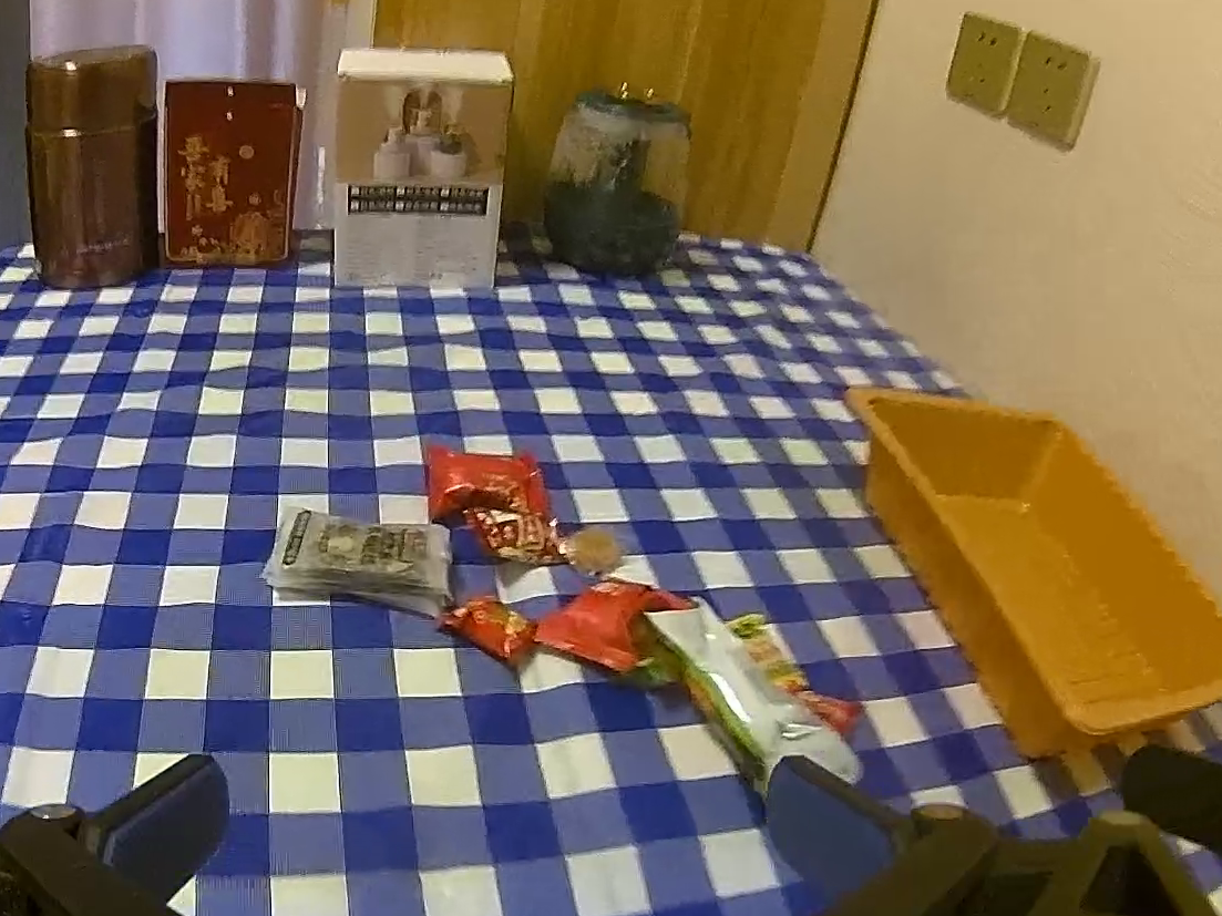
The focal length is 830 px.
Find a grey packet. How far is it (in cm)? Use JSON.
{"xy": [361, 562], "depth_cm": 38.4}
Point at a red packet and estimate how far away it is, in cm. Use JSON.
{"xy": [485, 484], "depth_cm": 43.5}
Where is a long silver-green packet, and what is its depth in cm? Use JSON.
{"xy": [753, 707], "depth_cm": 33.0}
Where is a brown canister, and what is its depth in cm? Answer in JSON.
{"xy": [92, 166], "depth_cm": 54.3}
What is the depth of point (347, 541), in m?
0.391
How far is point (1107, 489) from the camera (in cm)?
46.0
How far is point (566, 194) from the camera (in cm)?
68.5
